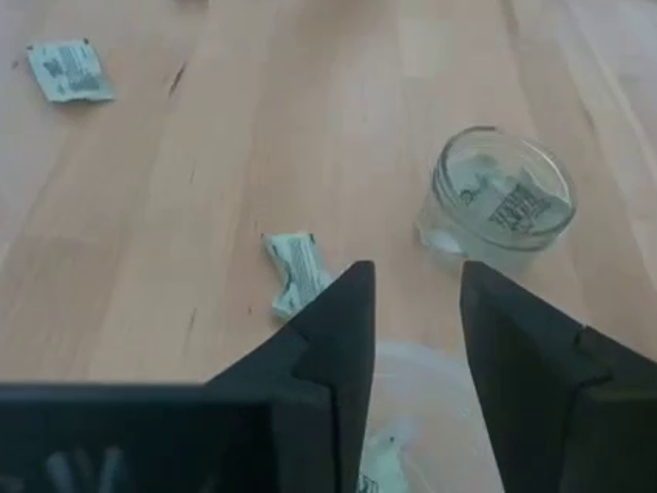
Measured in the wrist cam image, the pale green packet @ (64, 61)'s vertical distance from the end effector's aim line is 3.7cm up.
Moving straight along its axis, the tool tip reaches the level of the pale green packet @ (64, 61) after 21.2cm.
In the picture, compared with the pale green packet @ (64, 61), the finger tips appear lower.
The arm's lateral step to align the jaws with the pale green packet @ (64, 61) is 19.3cm left.
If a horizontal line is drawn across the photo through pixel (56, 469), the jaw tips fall above it.
